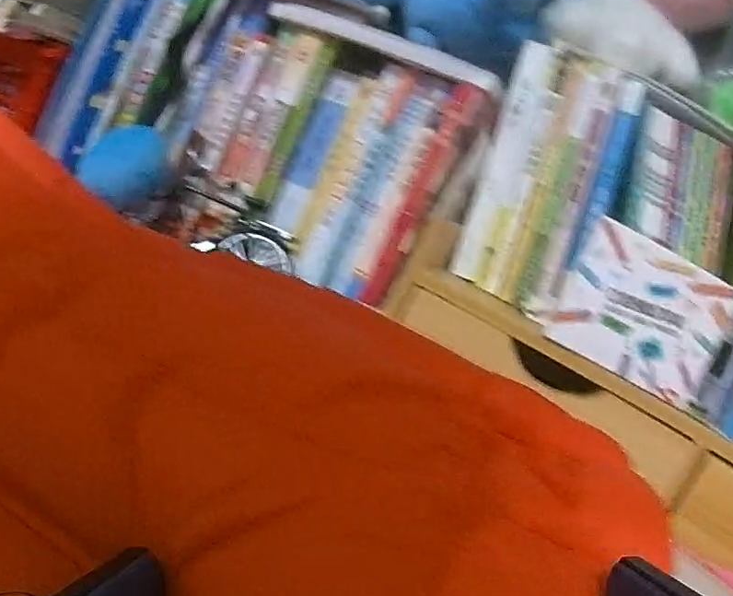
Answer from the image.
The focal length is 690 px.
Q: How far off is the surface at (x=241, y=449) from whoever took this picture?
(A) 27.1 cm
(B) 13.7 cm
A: B
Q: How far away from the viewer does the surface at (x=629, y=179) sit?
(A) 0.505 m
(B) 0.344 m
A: A
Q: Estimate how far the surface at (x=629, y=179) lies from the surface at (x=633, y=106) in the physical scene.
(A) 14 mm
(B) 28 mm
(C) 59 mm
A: C
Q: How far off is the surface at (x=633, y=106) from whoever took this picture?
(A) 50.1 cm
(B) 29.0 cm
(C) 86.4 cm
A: A
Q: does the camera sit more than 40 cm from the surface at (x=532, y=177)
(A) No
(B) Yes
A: B
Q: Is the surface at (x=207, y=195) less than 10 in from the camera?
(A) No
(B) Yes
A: A
